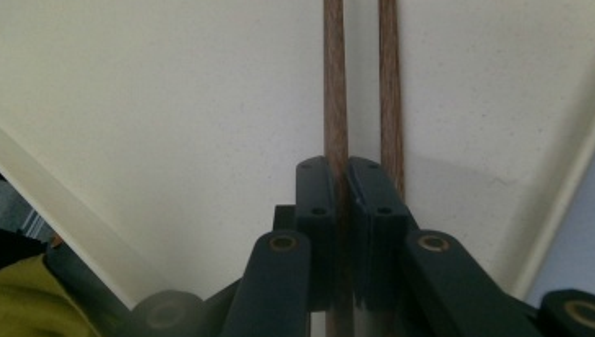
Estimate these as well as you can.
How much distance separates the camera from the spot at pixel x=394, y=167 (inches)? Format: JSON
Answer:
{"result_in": 4.4}
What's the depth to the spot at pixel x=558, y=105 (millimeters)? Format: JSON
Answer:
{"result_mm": 99}
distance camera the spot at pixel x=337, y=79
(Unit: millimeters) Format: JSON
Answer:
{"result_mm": 119}
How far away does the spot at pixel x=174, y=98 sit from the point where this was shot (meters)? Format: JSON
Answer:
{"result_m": 0.164}
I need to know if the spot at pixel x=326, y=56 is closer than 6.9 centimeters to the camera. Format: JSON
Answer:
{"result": false}
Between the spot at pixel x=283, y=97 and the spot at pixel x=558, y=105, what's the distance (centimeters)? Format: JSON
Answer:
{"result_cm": 9.0}
